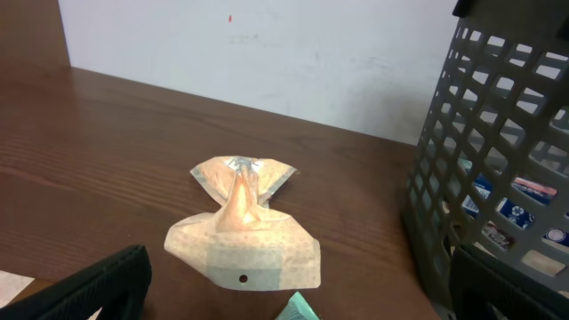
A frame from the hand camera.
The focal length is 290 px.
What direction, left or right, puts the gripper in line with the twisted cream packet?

Left

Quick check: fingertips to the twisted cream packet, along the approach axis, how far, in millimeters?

128 mm

